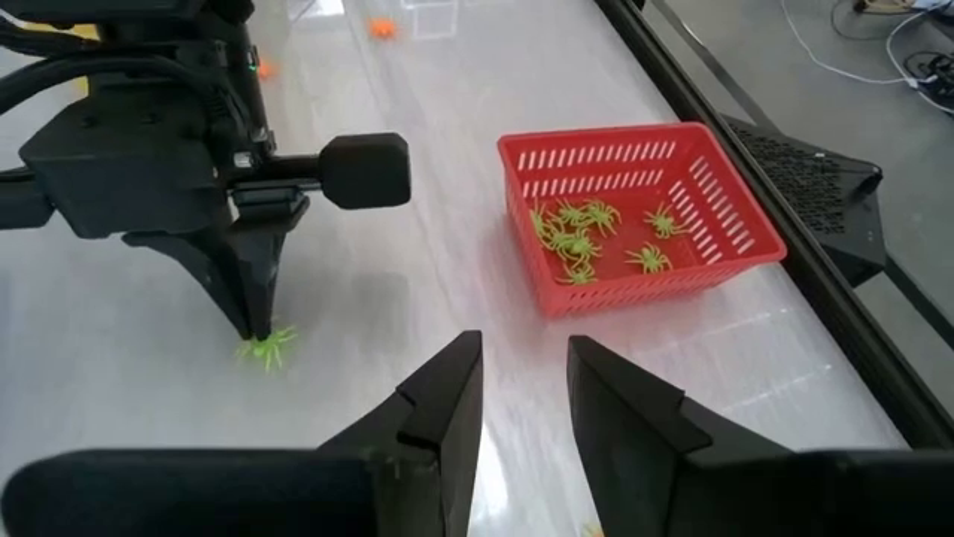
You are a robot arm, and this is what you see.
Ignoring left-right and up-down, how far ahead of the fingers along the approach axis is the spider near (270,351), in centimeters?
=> Looks like 13.6 cm.
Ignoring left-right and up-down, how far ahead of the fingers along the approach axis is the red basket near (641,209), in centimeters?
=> Looks like 25.3 cm.
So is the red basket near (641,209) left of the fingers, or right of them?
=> right
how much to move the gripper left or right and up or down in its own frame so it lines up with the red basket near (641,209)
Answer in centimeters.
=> The gripper should go 10.3 cm to the right and 2.8 cm down.
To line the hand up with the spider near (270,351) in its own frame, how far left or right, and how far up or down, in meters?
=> In the gripper frame, pointing the fingers straight at the spider near (270,351) calls for a shift of 0.130 m to the left and 0.080 m down.
